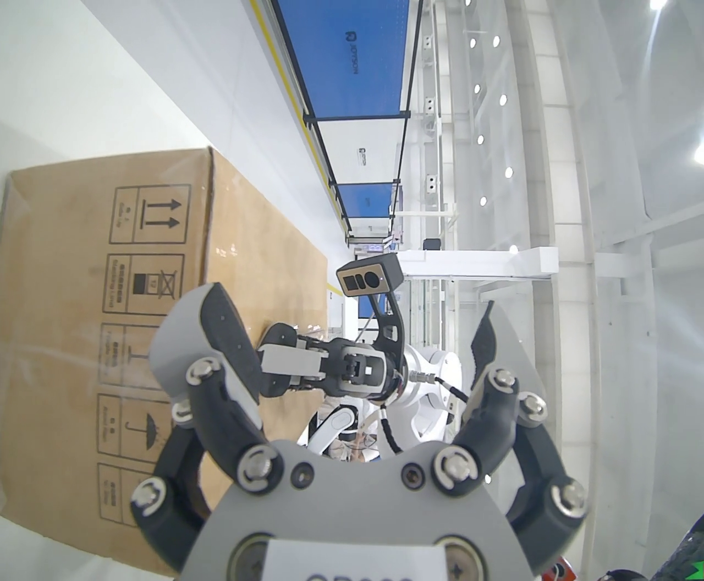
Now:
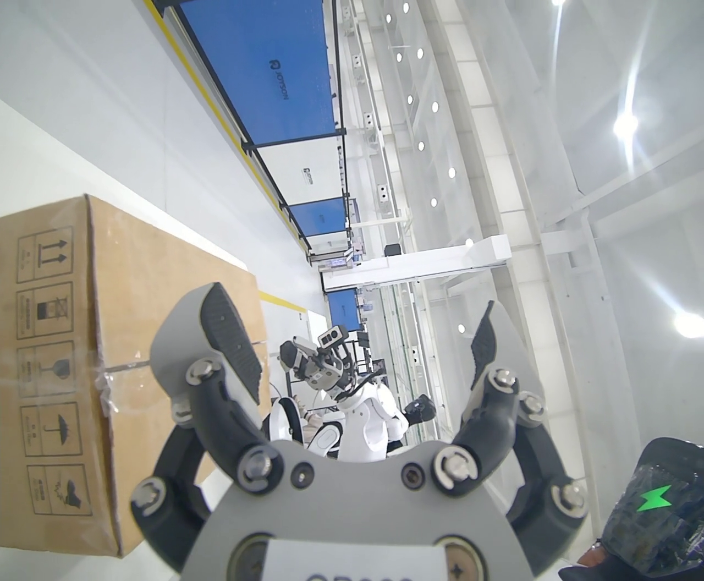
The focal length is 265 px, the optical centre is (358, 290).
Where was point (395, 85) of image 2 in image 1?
[464, 72]
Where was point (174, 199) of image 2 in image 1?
[232, 163]
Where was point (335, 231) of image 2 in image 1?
[378, 217]
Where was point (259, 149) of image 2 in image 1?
[319, 123]
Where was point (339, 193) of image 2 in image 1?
[389, 179]
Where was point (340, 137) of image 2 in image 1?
[402, 120]
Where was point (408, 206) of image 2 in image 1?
[456, 201]
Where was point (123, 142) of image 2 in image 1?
[193, 99]
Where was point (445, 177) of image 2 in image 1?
[500, 176]
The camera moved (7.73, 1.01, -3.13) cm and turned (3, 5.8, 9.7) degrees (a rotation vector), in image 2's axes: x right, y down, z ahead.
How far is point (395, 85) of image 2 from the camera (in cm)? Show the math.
In image 1: (464, 72)
Lens distortion: too large to triangulate
Estimated depth ≈ 663.9 cm
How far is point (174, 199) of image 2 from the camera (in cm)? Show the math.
In image 1: (232, 163)
Lens distortion: too large to triangulate
Estimated depth ≈ 151.3 cm
